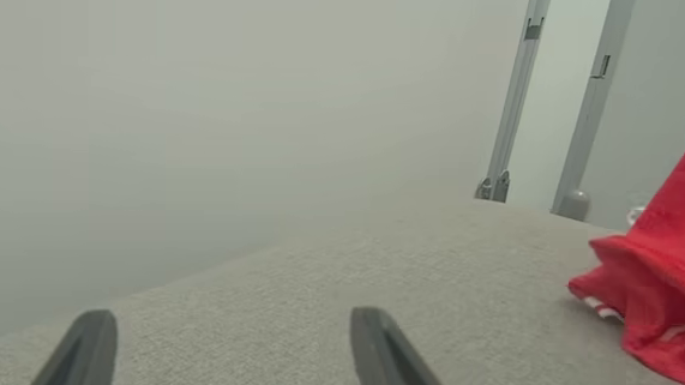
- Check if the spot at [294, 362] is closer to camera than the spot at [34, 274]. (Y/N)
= Y
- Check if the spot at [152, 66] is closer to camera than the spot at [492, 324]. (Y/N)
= N
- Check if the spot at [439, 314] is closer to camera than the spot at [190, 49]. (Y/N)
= Y
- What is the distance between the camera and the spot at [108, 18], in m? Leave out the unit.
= 0.554
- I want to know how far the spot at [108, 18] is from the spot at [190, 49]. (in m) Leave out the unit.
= 0.098
